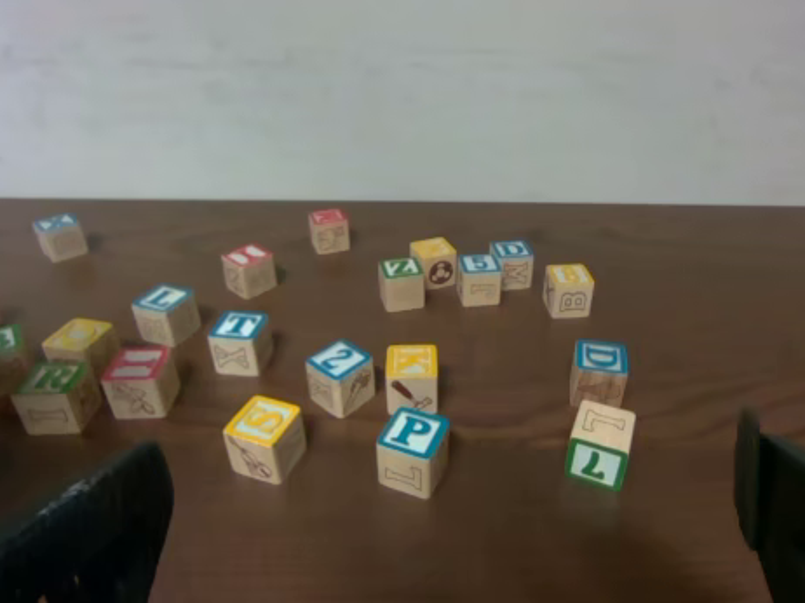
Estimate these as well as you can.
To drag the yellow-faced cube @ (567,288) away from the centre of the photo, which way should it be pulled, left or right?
right
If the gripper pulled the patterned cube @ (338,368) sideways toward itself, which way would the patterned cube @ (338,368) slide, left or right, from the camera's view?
right
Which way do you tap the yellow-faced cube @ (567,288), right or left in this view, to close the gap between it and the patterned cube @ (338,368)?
left
